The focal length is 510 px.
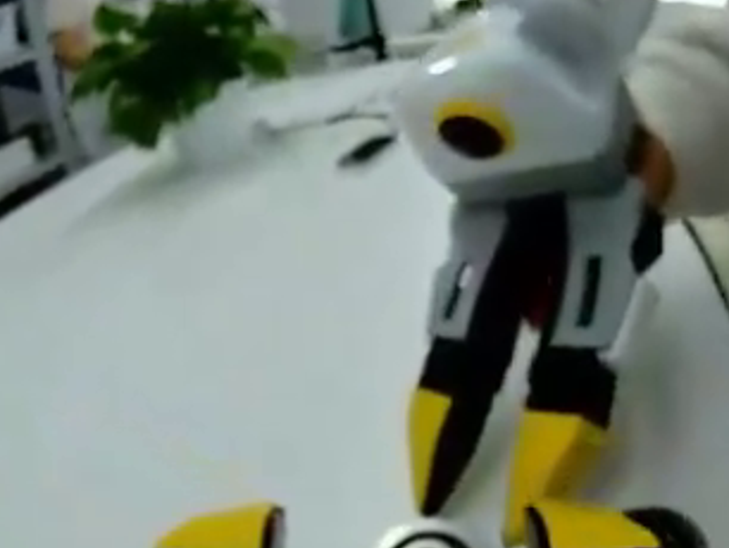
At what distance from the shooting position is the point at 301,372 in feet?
0.91

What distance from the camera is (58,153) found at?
7.129 ft

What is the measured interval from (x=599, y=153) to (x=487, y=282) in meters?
0.07

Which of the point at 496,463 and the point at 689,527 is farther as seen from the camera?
the point at 496,463

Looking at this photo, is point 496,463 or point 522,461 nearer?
point 522,461

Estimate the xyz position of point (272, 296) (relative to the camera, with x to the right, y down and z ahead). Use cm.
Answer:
(-6.7, 1.6, 36.5)

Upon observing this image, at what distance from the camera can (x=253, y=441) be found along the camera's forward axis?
0.777 feet

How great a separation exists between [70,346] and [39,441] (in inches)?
4.43

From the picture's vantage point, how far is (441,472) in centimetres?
17.8

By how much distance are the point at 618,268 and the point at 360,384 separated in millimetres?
151

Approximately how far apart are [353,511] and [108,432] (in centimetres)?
16.0

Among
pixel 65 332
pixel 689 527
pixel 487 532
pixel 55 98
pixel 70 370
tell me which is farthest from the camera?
pixel 55 98

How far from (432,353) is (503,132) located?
9.0 cm

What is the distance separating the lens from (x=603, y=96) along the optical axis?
0.15m

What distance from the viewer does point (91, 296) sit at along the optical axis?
0.43 meters

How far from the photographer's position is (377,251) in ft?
1.30

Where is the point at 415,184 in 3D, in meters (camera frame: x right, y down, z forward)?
(0.052, -0.092, 0.514)

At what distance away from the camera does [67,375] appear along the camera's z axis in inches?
12.58

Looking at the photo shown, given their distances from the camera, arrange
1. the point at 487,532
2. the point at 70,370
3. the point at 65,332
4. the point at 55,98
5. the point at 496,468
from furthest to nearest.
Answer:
1. the point at 55,98
2. the point at 65,332
3. the point at 70,370
4. the point at 496,468
5. the point at 487,532

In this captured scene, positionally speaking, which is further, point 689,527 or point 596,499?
point 596,499

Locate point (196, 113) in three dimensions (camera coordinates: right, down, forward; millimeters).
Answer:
(-255, -240, 708)

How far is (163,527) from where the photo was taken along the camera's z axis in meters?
0.20
